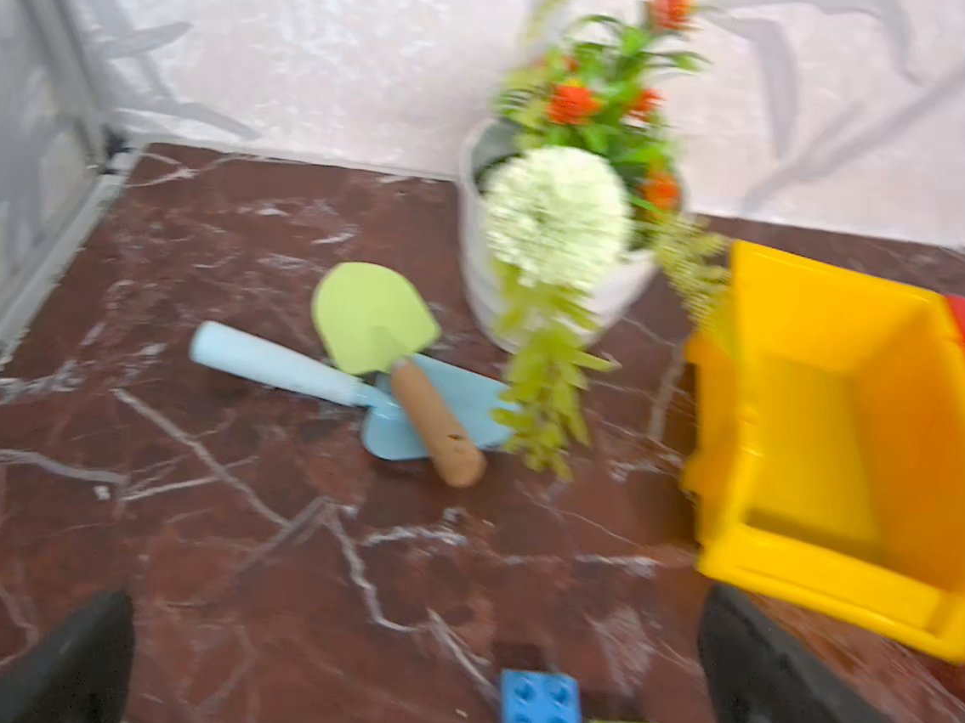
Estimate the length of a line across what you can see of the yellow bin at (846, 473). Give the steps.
Physical size ≈ 18.9 cm
Edges: (802, 604), (913, 287)
Size in pixels = sqrt((913 - 802)^2 + (604 - 287)^2) = 336 px
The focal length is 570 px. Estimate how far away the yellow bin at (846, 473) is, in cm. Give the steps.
Distance from the camera = focal length * physical size / size in pixels = 570 * 18.9 / 336 = 32.1 cm
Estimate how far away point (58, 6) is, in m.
0.45
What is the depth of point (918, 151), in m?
0.46
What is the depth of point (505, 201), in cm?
25.4
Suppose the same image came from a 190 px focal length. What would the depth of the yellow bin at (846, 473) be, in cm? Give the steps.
Distance from the camera = focal length * physical size / size in pixels = 190 * 18.9 / 336 = 10.7 cm
